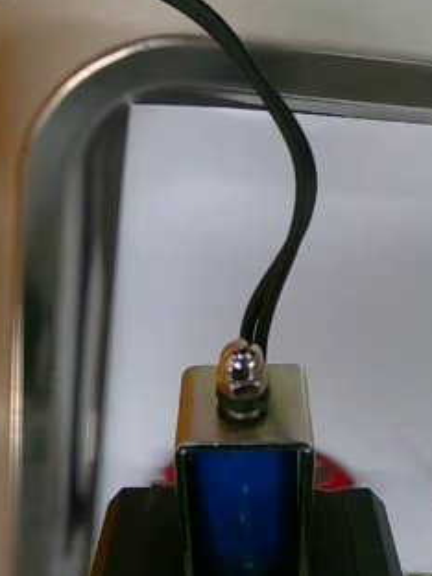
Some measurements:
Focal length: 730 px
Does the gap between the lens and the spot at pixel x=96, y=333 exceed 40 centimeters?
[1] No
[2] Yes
[1]
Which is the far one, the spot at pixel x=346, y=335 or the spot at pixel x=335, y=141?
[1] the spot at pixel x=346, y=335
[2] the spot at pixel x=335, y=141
[1]
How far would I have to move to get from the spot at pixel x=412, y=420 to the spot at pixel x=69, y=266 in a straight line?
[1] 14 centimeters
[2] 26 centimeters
[1]
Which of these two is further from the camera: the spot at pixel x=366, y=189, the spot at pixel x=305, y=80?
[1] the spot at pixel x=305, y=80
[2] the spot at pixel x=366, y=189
[2]
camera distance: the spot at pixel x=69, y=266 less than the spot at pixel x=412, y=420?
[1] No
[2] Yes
[2]
